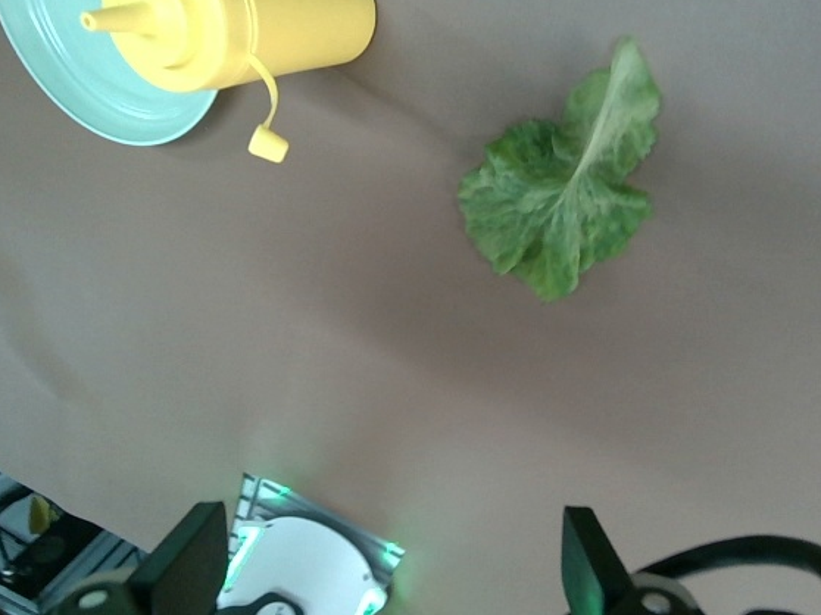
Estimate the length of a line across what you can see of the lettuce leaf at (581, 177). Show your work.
Real span ≈ 14.1 cm
Endpoints: (484, 254), (652, 122)
Span in pixels = √((652 − 484)² + (254 − 122)²) = 214 px
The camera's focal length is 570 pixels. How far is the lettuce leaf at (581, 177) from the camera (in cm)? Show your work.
Distance from the camera = focal length × real span / span in pixels = 570 × 14.1 / 214 = 37.6 cm
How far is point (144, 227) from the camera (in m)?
0.514
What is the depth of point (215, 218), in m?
0.485
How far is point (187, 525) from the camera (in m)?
0.133
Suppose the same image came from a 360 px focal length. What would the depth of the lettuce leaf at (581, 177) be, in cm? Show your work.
Distance from the camera = focal length × real span / span in pixels = 360 × 14.1 / 214 = 23.7 cm
